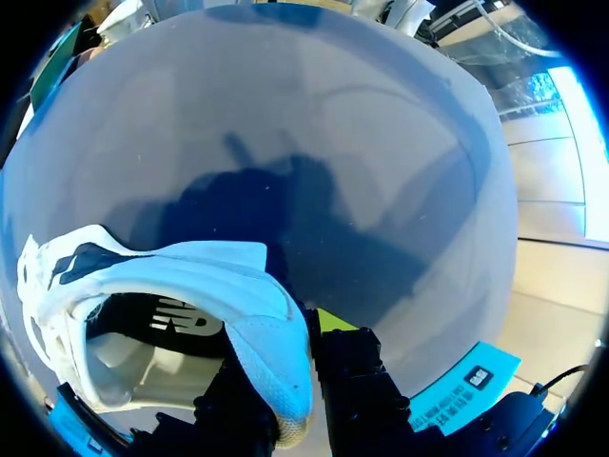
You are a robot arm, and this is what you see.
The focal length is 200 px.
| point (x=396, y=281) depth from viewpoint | 7.4 in |
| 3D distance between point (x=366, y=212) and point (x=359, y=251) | 1.4 in |
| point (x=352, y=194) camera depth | 6.6 in |
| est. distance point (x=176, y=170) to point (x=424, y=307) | 11.7 in |
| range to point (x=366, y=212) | 6.8 in |
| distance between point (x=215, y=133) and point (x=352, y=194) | 5.0 in |
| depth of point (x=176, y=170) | 5.1 in |
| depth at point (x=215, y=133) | 5.4 in |
